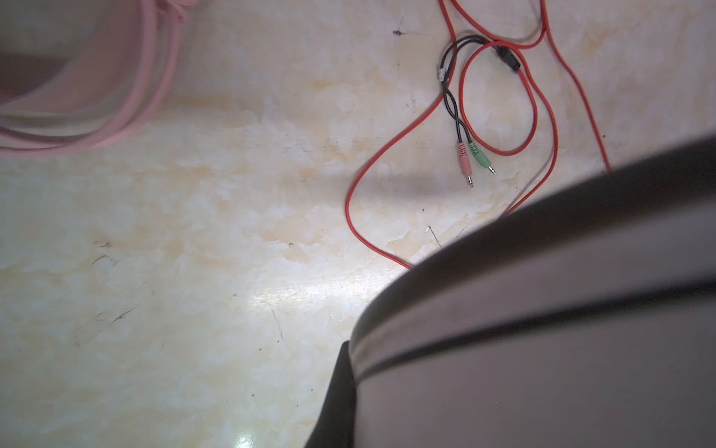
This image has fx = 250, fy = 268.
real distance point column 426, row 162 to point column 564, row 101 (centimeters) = 19
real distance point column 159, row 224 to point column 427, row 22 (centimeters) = 29
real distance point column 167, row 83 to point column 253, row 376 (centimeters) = 25
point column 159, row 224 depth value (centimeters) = 20
